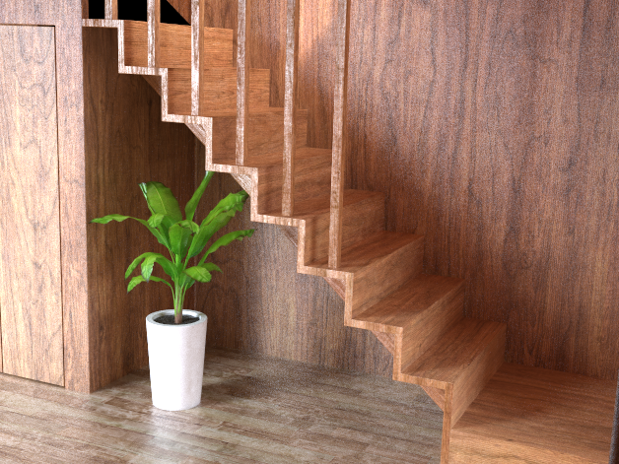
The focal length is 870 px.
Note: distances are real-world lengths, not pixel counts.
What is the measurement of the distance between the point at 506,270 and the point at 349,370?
0.93 meters

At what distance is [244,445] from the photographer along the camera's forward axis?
3380 mm

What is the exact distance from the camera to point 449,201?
3865 mm

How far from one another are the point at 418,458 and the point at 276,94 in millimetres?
1829

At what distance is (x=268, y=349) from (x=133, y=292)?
759 mm

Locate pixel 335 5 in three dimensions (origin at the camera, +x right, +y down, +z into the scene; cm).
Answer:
(12, -102, 395)

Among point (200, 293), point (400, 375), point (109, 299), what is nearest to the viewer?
point (400, 375)

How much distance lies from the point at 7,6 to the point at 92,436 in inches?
70.9

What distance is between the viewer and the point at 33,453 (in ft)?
10.8

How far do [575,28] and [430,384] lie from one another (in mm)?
1570

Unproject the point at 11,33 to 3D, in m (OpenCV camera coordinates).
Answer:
(-1.24, -0.83, 3.72)

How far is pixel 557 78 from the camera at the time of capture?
3.58 metres

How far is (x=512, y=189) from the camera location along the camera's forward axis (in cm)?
373

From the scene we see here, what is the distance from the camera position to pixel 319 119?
13.4 ft

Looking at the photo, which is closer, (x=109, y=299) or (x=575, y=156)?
(x=575, y=156)

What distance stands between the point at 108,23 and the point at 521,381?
2228 mm

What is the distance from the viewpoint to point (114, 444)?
337cm

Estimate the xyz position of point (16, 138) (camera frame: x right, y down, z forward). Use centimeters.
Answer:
(-125, -40, 380)

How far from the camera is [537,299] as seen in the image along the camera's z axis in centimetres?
376

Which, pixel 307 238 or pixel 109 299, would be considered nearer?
pixel 307 238

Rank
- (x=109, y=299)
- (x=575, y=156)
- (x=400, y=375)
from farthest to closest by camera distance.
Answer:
(x=109, y=299) → (x=575, y=156) → (x=400, y=375)

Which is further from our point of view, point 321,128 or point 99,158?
point 321,128

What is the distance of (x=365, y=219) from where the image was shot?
12.5 ft
